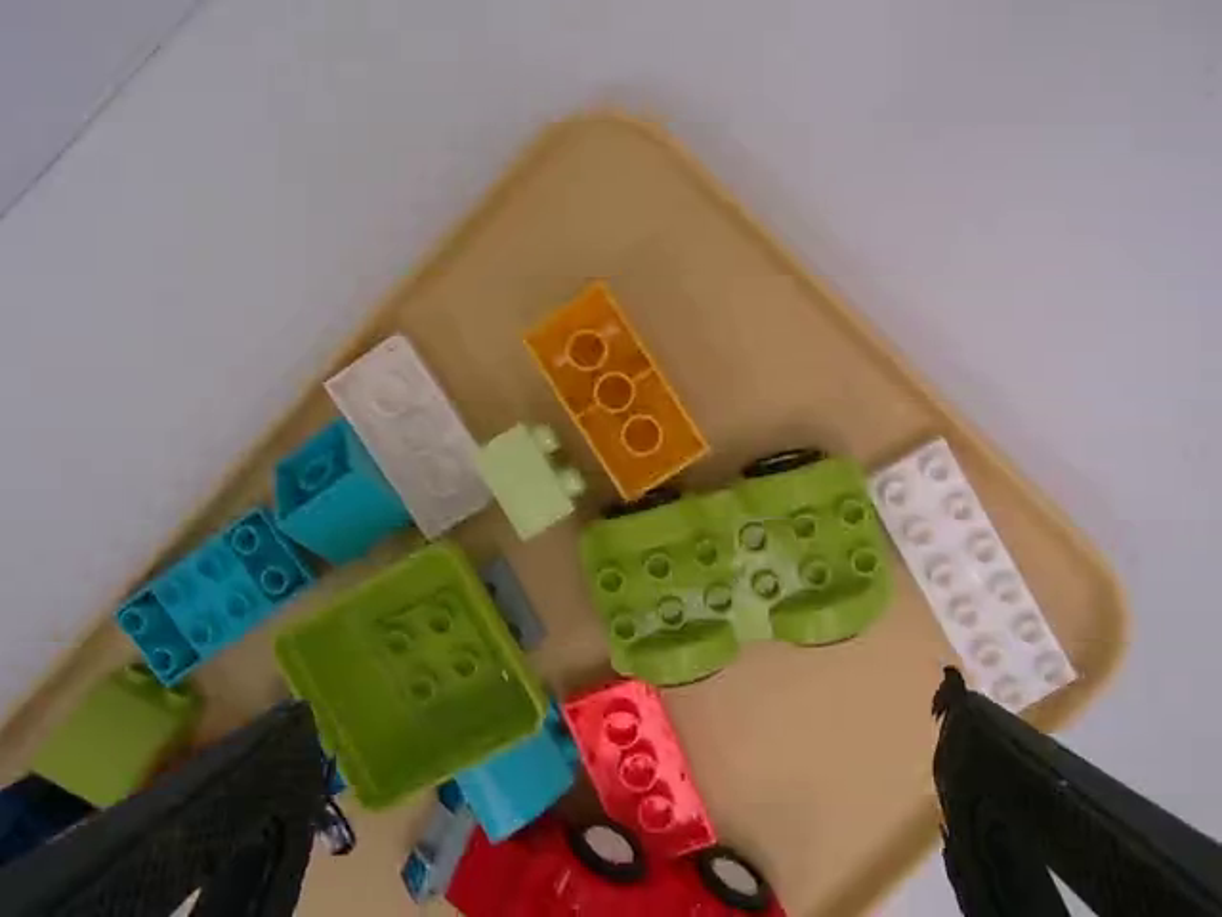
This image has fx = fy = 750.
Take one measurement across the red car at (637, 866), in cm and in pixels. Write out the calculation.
True span ~ 10.2 cm
Endpoints: (459, 866), (753, 866)
Span in the image = 753 - 459 = 294 px
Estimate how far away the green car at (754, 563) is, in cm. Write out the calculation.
True span ~ 9.5 cm
Endpoints: (598, 610), (879, 526)
Span in the image = sqrt((879 - 598)**2 + (610 - 526)**2) = 293 px
Distance = focal length * true span / span in the image = 750 * 9.5 / 293 = 24.3 cm
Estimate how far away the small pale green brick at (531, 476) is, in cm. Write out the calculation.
True span ~ 3.2 cm
Endpoints: (504, 432), (558, 519)
Span in the image = sqrt((558 - 504)**2 + (519 - 432)**2) = 102 px
Distance = focal length * true span / span in the image = 750 * 3.2 / 102 = 23.5 cm
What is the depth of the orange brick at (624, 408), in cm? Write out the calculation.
True span ~ 6.4 cm
Endpoints: (561, 310), (669, 477)
Span in the image = sqrt((669 - 561)**2 + (477 - 310)**2) = 199 px
Distance = focal length * true span / span in the image = 750 * 6.4 / 199 = 24.1 cm
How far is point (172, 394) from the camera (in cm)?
27.0
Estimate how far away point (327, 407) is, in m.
0.26
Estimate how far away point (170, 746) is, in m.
0.26
